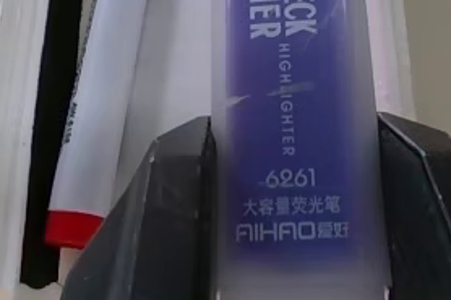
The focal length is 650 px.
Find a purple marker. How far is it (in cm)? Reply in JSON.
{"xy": [287, 39], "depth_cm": 9.1}
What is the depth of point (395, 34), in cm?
14.6
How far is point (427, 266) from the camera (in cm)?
7.1
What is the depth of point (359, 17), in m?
0.092
